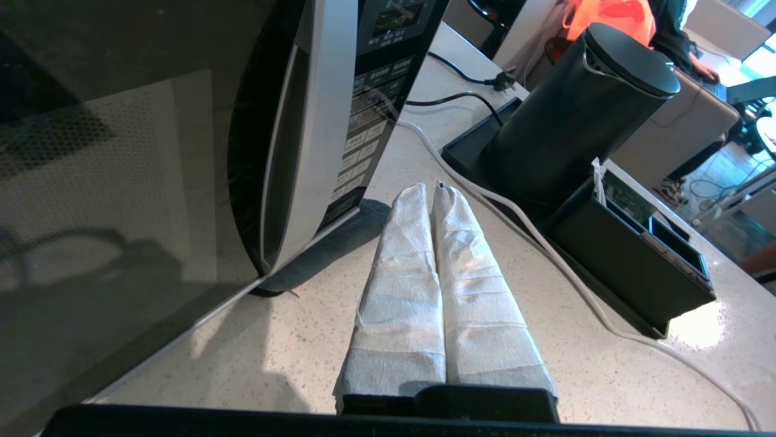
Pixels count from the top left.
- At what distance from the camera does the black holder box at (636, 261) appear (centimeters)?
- About 43.7 cm from the camera.
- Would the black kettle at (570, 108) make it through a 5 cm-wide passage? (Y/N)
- N
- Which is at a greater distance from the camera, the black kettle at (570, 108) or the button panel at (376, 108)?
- The black kettle.
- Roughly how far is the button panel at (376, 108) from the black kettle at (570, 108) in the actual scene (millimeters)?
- About 267 mm apart.
